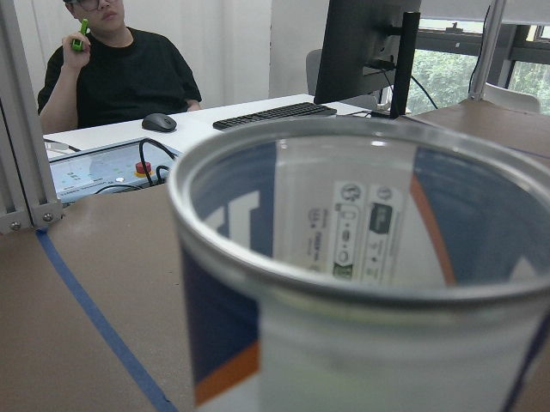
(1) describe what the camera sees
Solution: A clear container with blue and orange markings and a metal rim fills the foreground on a brown surface, with a person in a black T-shirt at a white desk with a mouse, keyboard and monitor behind it.
(2) Give me the range from the camera to the operator at (112, 74). A rough figure will do. Tell me briefly.
Solution: Somewhere near 122 centimetres.
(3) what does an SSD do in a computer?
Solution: It stores files and programs on flash memory, even when the power is off.
(4) quick check: the point at (383, 124) or the point at (288, 299) closer to cam? Tell me briefly.
Solution: Looks like the point at (288, 299).
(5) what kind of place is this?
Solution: an indoor workspace or lab
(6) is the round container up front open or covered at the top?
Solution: It's open at the top, with no lid on it.
